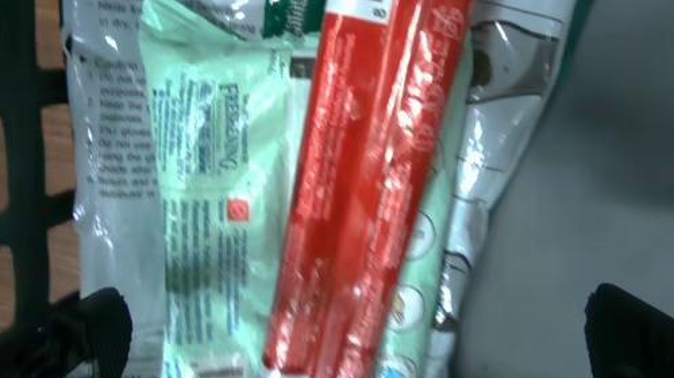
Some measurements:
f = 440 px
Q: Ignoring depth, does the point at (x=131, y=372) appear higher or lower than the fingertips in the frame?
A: lower
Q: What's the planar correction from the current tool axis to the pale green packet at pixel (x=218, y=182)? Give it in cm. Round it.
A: 3 centimetres to the left / 2 centimetres up
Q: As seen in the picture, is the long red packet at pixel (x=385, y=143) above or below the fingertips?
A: above
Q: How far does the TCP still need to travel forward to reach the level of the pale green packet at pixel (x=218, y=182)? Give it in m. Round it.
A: approximately 0.02 metres
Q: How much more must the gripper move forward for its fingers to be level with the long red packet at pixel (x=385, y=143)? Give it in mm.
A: approximately 11 millimetres
